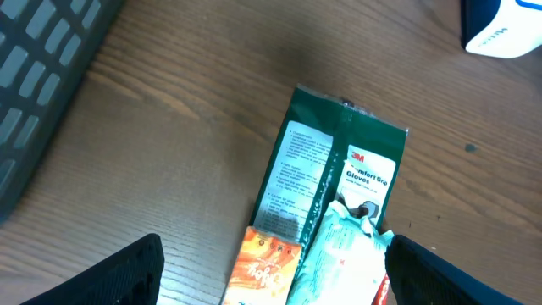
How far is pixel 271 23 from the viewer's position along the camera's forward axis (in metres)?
0.308

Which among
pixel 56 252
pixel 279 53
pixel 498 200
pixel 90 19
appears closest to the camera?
pixel 90 19

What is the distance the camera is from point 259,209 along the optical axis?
26.9 centimetres

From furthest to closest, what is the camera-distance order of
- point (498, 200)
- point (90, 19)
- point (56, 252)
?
point (498, 200) > point (56, 252) > point (90, 19)

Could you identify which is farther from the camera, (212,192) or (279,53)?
(279,53)

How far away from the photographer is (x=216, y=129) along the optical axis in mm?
281

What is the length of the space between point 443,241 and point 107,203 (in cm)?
35.5

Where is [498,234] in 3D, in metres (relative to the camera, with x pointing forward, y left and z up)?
(0.322, -0.267, -0.096)

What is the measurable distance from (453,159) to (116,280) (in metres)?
0.361

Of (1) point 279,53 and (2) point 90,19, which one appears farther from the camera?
(1) point 279,53

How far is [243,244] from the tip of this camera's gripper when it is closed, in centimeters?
14.9

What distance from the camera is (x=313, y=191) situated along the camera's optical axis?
0.906ft

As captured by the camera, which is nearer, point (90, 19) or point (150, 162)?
point (90, 19)

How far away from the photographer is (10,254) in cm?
23.6

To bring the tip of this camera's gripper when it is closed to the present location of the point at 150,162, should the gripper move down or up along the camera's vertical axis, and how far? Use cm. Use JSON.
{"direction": "up", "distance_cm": 2.5}

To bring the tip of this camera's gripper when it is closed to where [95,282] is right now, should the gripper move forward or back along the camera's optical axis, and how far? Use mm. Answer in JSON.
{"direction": "back", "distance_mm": 32}

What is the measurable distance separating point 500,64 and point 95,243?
514mm

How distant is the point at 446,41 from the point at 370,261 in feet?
0.957

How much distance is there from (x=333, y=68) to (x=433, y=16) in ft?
0.531

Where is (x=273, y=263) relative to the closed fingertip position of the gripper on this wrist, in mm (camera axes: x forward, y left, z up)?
(135, -1, -59)

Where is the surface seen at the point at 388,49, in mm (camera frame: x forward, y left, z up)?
(331, -139, 125)

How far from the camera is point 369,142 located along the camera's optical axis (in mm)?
300

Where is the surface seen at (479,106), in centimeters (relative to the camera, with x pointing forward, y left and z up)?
(34.2, -26.0, 5.9)

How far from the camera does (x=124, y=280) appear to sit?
7.5 cm

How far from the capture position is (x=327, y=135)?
0.954ft

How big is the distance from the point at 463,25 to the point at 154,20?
381 mm

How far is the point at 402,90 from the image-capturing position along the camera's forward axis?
32.6 cm
